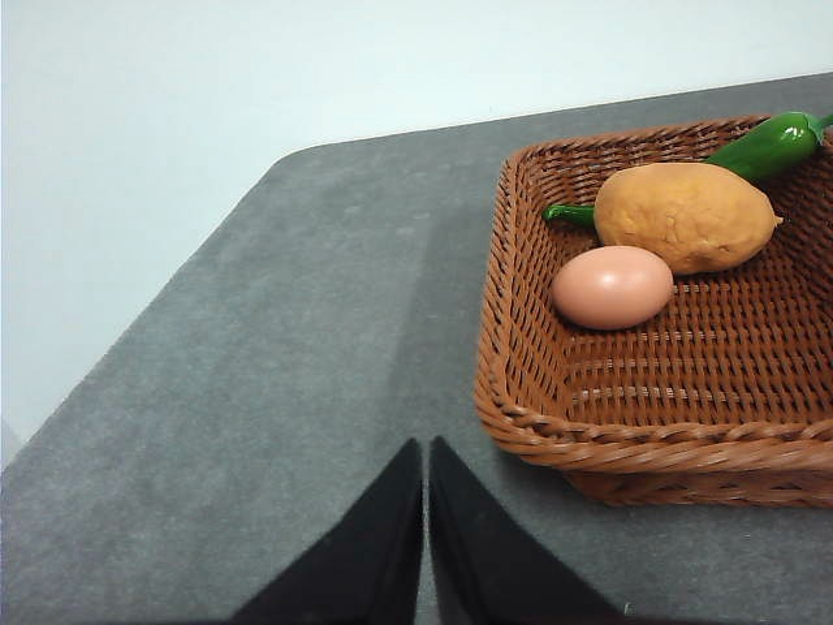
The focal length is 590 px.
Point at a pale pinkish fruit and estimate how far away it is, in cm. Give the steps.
Pixel: (613, 287)
Edge pixels: (551, 288), (673, 288)
Size in the image = 673 - 551 = 122 px
True size: about 6.0 cm
Distance from the camera = focal length * true size / size in the image = 590 * 6.0 / 122 = 29.0 cm
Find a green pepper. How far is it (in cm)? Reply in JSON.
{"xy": [775, 142], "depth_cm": 34.2}
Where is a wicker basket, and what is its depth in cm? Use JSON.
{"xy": [522, 418], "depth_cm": 20.5}
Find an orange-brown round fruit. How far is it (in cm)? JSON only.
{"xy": [682, 218], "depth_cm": 30.8}
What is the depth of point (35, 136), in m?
0.757
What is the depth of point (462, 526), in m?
0.086
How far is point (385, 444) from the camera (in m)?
0.290
